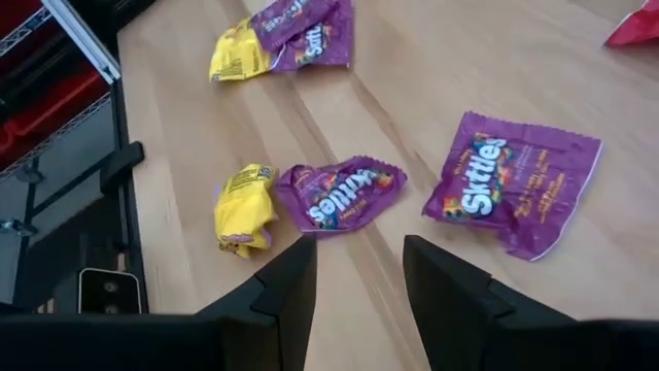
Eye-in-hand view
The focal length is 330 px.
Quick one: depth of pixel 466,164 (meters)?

Approx. 0.189 meters.

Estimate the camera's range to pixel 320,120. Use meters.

Approx. 0.264 meters.

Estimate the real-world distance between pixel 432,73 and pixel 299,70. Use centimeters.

Approx. 11.9 centimeters.

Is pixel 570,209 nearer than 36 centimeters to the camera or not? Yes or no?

Yes.

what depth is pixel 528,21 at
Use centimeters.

Approx. 22.6 centimeters.

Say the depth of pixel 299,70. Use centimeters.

Approx. 29.7 centimeters.

